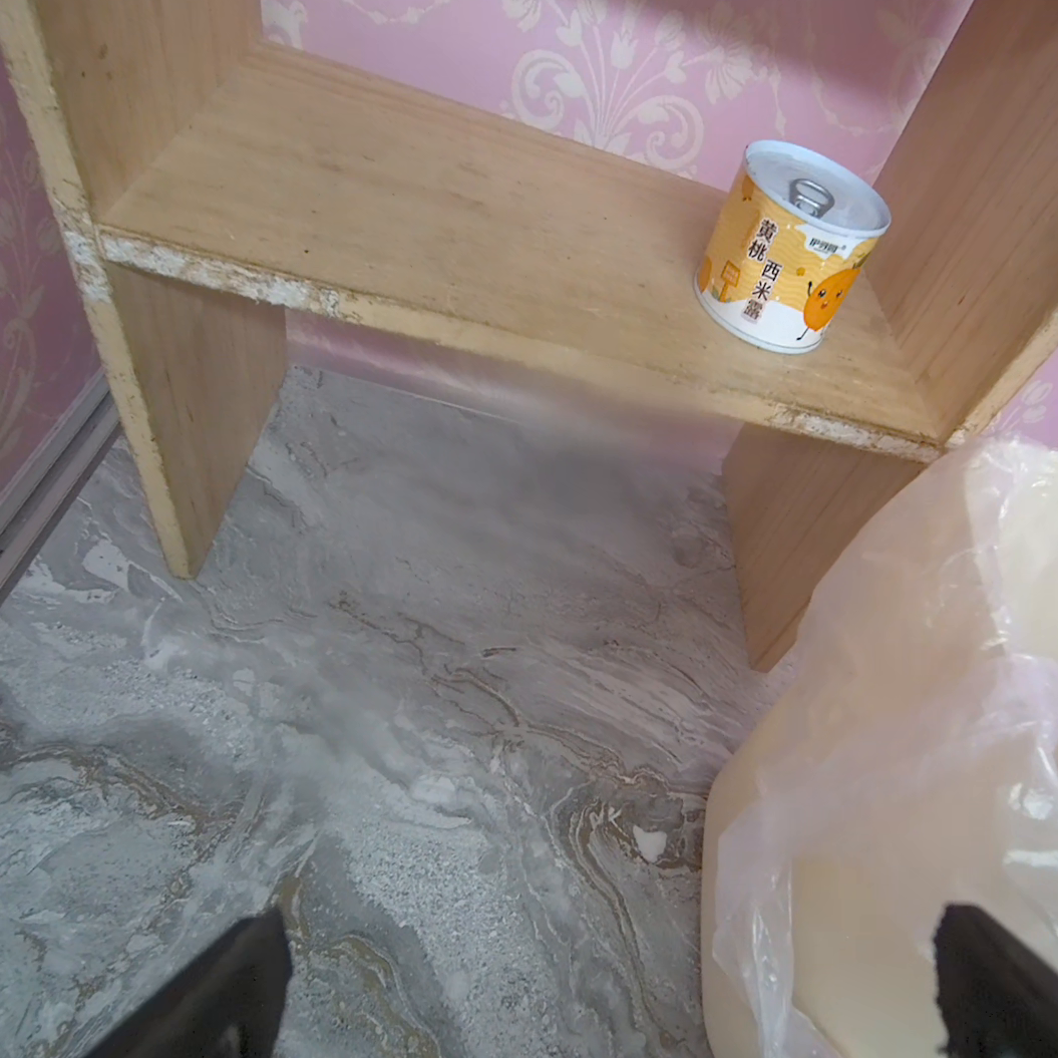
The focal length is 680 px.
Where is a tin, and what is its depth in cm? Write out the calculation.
Pixel: (803, 222)
Edge pixels: (733, 332), (833, 161)
Size in the image = √((833 − 733)² + (332 − 161)²) = 198 px
True size ≈ 9.1 cm
Distance = focal length × true size / size in the image = 680 × 9.1 / 198 = 31.3 cm
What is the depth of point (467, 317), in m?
0.284
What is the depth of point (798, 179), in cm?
31.6
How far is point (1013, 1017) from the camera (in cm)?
7.4
